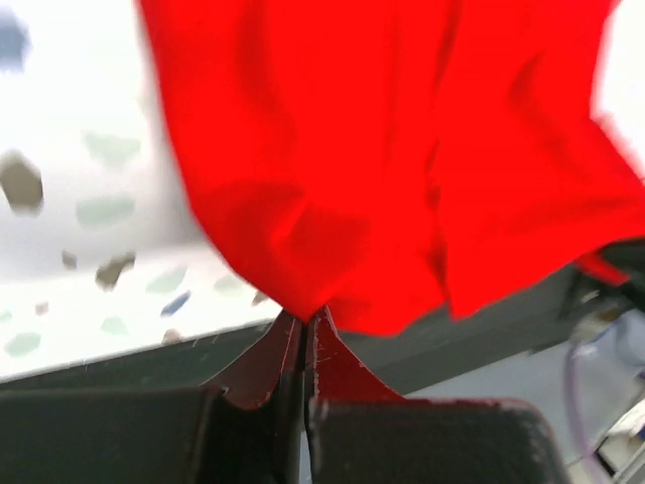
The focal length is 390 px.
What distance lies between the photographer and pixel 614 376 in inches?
22.35

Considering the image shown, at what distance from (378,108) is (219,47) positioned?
73 mm

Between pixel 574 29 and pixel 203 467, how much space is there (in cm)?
25.1

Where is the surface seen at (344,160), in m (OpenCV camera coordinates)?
(0.007, -0.040, 0.185)

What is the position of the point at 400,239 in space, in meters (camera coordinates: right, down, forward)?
(0.040, -0.003, 0.221)

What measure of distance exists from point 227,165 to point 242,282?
2.47 inches

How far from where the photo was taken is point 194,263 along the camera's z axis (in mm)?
180

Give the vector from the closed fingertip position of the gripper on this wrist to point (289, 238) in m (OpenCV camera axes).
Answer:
(-0.011, -0.028, 0.040)

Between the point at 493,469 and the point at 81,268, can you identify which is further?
the point at 81,268

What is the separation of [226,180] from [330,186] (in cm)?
5.0

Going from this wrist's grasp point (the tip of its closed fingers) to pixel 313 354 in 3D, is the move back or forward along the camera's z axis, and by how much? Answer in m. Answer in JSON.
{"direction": "back", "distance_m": 0.054}

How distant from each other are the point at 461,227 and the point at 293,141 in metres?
0.113

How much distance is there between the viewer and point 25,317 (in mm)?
159

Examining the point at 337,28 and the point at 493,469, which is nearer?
the point at 493,469

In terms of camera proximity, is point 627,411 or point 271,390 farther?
point 627,411

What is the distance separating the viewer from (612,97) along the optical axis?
0.820 feet

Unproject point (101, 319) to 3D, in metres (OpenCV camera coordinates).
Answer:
(-0.102, 0.033, 0.174)

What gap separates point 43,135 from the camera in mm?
130

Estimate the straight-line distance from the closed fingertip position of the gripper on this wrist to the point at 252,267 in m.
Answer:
0.049

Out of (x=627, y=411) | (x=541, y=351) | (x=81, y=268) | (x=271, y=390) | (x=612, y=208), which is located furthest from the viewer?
(x=627, y=411)

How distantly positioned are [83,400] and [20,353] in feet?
0.579

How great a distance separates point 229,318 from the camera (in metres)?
0.206

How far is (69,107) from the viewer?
129 millimetres

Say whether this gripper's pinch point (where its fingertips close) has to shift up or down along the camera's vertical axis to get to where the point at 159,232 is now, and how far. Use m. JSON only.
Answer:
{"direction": "up", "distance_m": 0.030}

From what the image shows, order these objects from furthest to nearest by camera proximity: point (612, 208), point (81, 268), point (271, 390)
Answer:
point (612, 208), point (81, 268), point (271, 390)

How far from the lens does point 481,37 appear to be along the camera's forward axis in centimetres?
17.8

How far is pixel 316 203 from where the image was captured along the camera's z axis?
0.190 meters
